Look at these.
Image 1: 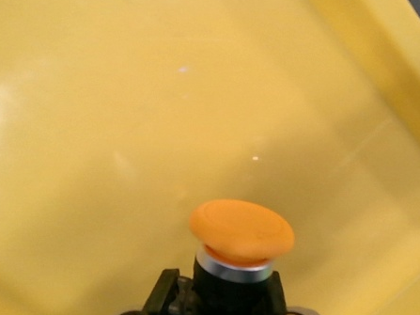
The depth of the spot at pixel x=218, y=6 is 6.6 inches.
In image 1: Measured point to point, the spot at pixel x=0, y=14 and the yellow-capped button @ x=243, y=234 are 5.6 inches apart.
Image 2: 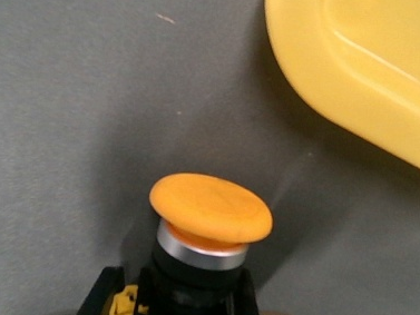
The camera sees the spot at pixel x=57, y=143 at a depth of 5.7 inches.
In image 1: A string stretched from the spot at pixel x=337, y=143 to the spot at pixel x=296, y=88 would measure 1.4 inches.
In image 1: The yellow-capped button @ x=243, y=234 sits 5.1 inches from the camera.
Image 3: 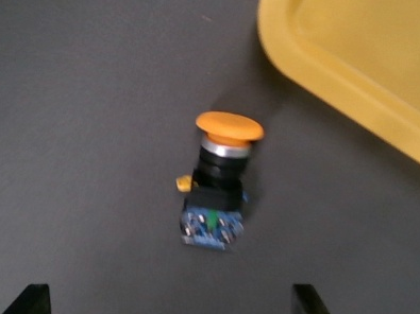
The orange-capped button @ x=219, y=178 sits 9.0 inches from the camera.
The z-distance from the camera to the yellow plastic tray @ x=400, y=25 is 9.3 inches.
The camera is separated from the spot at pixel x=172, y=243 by 10.5 inches.
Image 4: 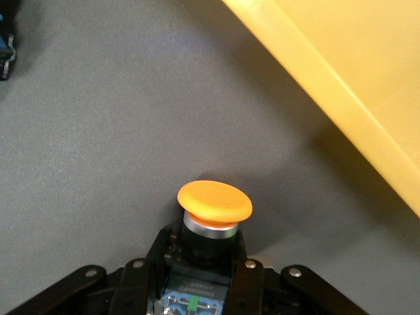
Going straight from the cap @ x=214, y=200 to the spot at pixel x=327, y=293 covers 2.5 inches.
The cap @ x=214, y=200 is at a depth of 5.1 inches.
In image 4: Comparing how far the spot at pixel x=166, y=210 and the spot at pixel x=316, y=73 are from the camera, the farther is the spot at pixel x=166, y=210.
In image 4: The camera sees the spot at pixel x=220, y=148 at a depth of 5.7 inches.
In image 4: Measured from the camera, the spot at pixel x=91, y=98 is 5.4 inches away.
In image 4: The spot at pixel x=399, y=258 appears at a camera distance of 6.4 inches.
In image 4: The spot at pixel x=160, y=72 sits 5.3 inches from the camera.
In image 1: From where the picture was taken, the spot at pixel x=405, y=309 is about 7.8 inches away.
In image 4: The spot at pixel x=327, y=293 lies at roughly 3.7 inches from the camera.
